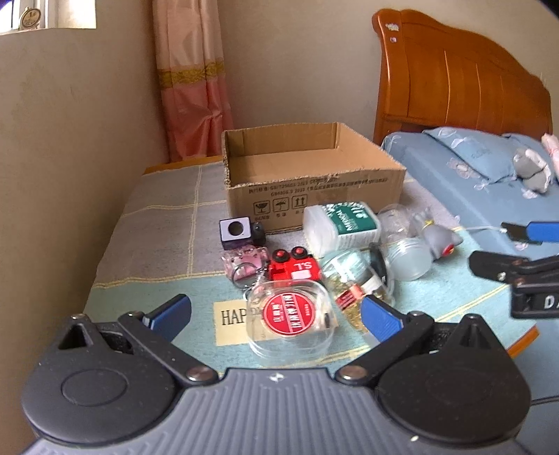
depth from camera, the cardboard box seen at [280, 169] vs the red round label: farther
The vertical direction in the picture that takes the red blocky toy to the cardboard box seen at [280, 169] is up.
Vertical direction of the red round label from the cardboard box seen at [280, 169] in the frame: down
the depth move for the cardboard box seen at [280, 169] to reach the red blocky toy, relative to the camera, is closer
